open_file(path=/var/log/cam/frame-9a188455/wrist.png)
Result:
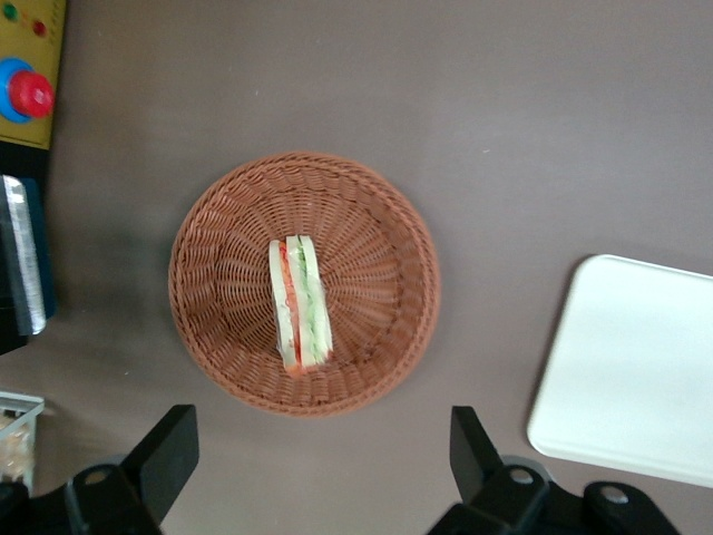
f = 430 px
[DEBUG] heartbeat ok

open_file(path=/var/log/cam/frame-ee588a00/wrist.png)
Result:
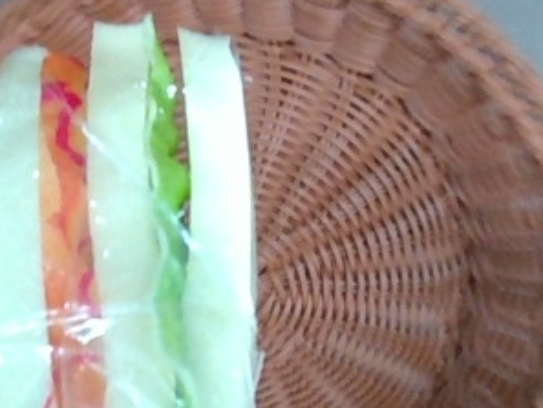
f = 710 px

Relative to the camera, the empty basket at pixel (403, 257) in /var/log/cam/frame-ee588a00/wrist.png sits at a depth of 32.1 centimeters.
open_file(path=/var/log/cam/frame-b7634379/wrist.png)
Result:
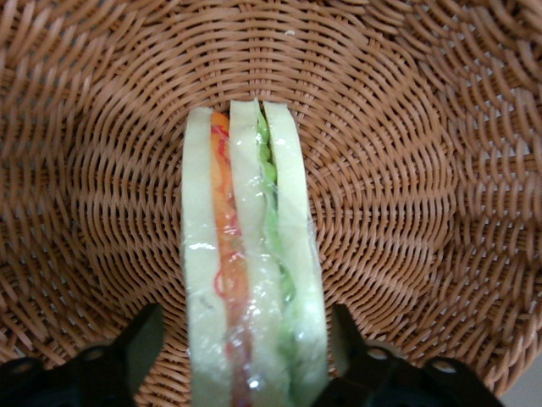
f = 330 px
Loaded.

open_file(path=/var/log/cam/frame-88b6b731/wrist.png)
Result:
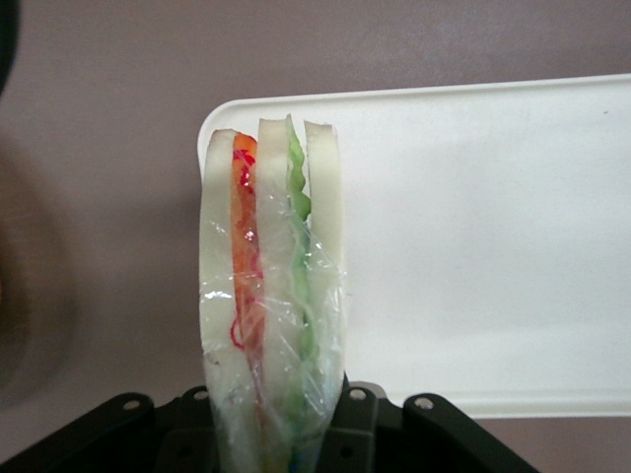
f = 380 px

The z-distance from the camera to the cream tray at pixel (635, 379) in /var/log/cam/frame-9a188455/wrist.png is 53.5 centimeters.
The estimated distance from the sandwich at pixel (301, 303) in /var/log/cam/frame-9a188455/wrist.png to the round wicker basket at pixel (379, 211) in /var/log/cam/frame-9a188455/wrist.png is 13.1 centimeters.
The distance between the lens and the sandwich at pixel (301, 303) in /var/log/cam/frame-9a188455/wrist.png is 44.4 centimeters.
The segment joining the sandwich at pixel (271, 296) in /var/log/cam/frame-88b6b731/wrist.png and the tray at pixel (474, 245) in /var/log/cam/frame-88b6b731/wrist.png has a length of 22.5 centimeters.
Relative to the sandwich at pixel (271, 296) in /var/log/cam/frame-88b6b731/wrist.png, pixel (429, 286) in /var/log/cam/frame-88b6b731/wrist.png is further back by 19.3 centimeters.
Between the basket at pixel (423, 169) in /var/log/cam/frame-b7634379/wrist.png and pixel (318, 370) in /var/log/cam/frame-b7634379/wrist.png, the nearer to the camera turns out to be pixel (318, 370) in /var/log/cam/frame-b7634379/wrist.png.
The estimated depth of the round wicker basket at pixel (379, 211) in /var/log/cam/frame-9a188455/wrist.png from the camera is 47.6 centimeters.
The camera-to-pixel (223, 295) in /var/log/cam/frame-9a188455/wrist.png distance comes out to 51.0 centimeters.
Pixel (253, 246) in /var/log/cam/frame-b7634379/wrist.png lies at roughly 12.0 centimeters from the camera.
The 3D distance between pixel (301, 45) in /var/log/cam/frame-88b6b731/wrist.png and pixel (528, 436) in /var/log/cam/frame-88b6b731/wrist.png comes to 37.3 centimeters.
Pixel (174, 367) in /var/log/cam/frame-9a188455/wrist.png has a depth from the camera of 53.5 centimeters.
